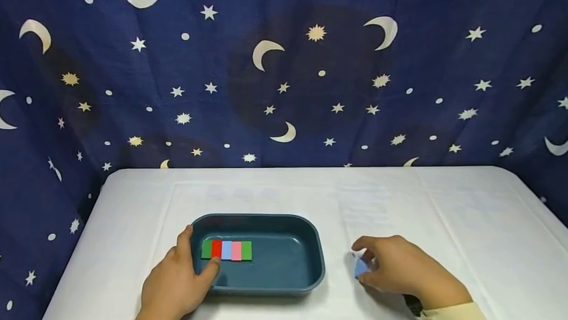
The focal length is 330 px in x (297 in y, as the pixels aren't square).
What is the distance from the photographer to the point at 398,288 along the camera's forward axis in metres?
0.523

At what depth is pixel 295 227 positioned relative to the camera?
0.659 m

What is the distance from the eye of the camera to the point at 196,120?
2.336ft

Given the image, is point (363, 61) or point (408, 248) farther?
point (363, 61)

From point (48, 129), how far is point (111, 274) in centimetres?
33.5

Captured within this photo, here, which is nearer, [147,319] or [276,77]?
[147,319]

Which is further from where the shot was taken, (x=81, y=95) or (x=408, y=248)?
(x=81, y=95)

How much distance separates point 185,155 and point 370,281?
49.7 centimetres

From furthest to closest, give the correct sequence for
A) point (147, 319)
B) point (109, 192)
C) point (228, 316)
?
point (109, 192) → point (228, 316) → point (147, 319)

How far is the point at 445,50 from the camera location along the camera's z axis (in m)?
0.659

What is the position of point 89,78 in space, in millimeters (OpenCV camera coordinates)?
(-390, -182, 601)

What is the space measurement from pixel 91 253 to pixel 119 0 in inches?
20.79

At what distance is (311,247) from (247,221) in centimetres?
13.1

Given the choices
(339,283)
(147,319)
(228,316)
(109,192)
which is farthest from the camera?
(109,192)

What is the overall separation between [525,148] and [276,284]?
676mm

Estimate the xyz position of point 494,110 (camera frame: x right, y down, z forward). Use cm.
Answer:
(44.0, -11.8, 78.1)

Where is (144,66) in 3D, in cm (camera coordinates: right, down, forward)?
(-26.6, -19.9, 59.0)

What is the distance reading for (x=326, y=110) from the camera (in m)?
0.740

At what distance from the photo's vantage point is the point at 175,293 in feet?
1.565

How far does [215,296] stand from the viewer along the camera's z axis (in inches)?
22.81

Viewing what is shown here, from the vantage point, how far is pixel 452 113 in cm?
77.6

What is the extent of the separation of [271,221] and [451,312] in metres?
0.310

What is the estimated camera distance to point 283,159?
2.750 ft
